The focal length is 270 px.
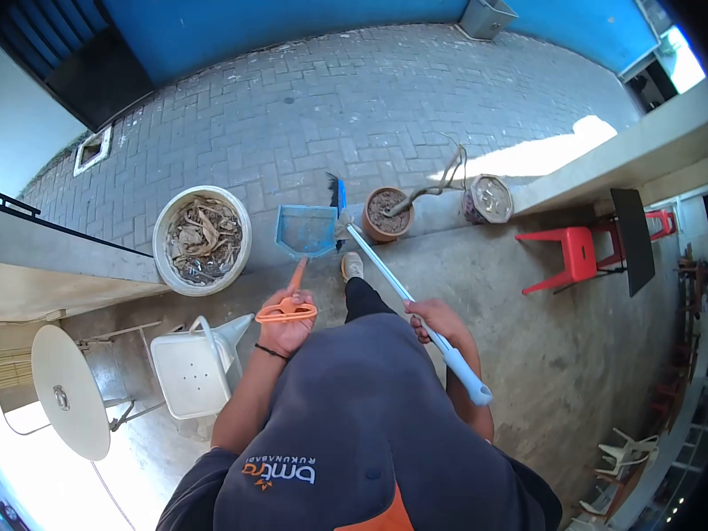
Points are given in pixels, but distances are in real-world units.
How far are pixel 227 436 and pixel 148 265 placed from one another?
989 mm

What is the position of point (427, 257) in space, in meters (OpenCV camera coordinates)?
(0.418, -0.048, 1.523)

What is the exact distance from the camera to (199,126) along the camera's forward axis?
1553 mm

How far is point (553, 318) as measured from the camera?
1608 millimetres

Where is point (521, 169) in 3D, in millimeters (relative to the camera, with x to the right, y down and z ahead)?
(1441, -814, 1920)

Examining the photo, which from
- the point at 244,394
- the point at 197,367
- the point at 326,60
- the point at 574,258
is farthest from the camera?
the point at 326,60

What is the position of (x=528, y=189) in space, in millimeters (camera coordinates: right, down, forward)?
(1026, -441, 1317)

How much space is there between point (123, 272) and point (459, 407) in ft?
3.657

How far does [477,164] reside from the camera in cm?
180.5

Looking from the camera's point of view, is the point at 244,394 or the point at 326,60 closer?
the point at 244,394

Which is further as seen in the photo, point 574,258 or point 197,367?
point 574,258

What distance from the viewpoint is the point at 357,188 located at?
1.689 meters

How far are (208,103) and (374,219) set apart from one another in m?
1.566

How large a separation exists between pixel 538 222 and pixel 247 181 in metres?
1.989

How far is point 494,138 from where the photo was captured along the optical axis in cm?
200.9

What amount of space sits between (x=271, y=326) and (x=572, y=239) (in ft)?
5.169

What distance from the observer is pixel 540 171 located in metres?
1.913

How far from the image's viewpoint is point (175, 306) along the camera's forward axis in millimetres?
1253

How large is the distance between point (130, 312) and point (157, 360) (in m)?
0.742

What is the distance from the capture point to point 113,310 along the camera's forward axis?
1.263m

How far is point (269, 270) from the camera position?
1475 millimetres

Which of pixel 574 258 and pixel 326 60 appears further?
pixel 326 60

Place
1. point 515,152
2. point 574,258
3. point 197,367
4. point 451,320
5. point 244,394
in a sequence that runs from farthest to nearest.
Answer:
1. point 515,152
2. point 574,258
3. point 197,367
4. point 451,320
5. point 244,394
